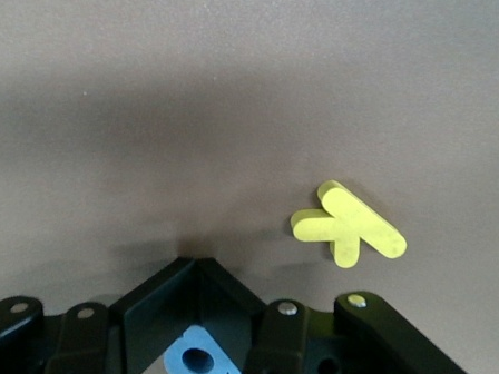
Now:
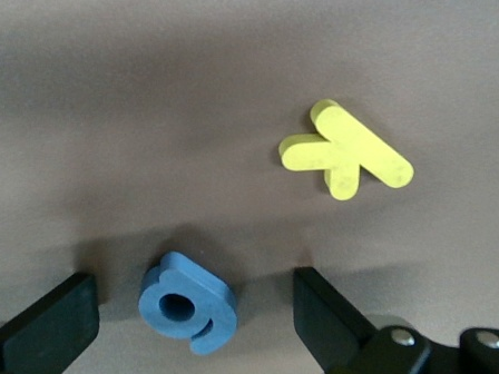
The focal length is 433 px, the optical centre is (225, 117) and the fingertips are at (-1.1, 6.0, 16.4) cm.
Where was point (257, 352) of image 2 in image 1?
out of view
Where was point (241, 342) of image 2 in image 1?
out of view
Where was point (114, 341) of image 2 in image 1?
out of view
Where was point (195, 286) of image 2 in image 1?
[216, 342]
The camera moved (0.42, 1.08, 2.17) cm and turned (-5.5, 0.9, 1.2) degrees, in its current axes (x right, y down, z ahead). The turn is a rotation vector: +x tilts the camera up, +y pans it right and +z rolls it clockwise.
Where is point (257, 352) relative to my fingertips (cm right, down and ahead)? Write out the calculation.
In image 1: out of view, so can't triangulate
Depth ≈ 14.7 cm
Right of the camera = (x − centre x) × depth ÷ focal length = (257 − 225) × 14.7 ÷ 433 = 1.1 cm
Down from the camera = (y − centre y) × depth ÷ focal length = (352 − 117) × 14.7 ÷ 433 = 8.0 cm
Offset = (right, down, depth) − fingertips = (1.1, 8.0, 14.7) − (-1.1, 6.0, 16.4) = (2.2, 2.0, -1.7) cm
If I closed now, would that point be between the fingertips? no
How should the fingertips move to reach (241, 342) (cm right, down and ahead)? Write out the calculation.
In image 1: out of view, so can't triangulate
Depth ≈ 14.6 cm
Right of the camera = (x − centre x) × depth ÷ focal length = (241 − 225) × 14.6 ÷ 433 = 0.5 cm
Down from the camera = (y − centre y) × depth ÷ focal length = (342 − 117) × 14.6 ÷ 433 = 7.6 cm
Offset = (right, down, depth) − fingertips = (0.5, 7.6, 14.6) − (-1.1, 6.0, 16.4) = (1.6, 1.6, -1.8) cm
If I closed now, would that point be between the fingertips? maybe
